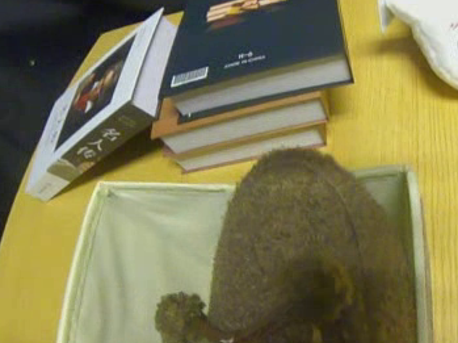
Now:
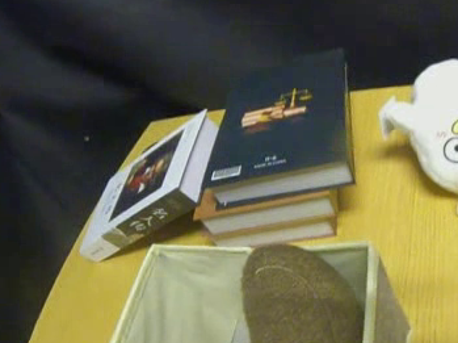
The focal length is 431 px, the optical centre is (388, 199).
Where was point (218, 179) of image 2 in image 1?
[179, 85]
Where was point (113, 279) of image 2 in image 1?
[63, 220]
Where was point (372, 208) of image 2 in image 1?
[369, 111]
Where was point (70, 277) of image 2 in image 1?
[19, 223]
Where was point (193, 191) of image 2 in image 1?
[149, 102]
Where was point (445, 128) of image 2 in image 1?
out of view
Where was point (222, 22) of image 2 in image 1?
out of view
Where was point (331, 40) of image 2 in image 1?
out of view
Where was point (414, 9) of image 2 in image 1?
out of view
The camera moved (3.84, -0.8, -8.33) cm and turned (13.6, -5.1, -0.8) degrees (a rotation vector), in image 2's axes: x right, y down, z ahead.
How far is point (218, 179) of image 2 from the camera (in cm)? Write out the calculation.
Same point in image 1: (179, 85)
Lens distortion: too large to triangulate
Estimated depth: about 44.4 cm
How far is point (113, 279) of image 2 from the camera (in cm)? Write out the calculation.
Same point in image 1: (63, 220)
Lens distortion: too large to triangulate
Estimated depth: about 50.7 cm
